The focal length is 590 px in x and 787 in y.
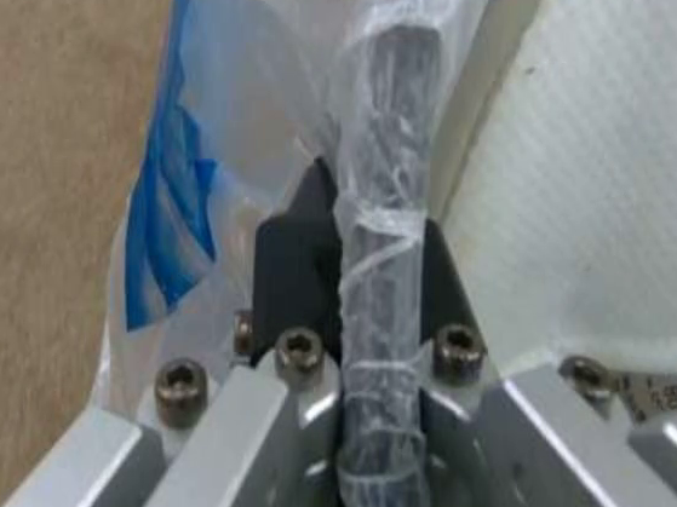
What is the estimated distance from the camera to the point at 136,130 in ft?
1.42

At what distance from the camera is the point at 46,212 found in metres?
0.40

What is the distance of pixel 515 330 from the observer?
18.1 centimetres

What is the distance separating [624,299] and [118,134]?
0.36 m

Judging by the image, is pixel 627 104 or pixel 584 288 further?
pixel 584 288

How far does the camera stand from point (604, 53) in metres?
0.14

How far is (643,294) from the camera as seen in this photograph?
0.18m

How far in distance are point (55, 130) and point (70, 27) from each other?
0.232ft

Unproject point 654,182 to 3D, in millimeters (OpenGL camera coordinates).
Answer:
(82, 14, -162)

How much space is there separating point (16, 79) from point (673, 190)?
0.44 metres

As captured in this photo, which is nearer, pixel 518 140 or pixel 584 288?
pixel 518 140

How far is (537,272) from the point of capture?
0.569 ft

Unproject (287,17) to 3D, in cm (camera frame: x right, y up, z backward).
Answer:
(-1.0, 3.5, -11.5)

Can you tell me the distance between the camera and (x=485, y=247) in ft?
0.54

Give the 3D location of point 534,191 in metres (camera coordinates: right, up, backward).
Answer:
(0.051, 0.012, -0.159)

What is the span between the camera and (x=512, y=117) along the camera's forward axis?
0.15 metres

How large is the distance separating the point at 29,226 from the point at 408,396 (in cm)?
38.1

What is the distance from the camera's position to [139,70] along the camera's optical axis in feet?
1.46

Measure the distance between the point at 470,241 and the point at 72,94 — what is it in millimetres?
371

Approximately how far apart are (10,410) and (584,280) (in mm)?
345
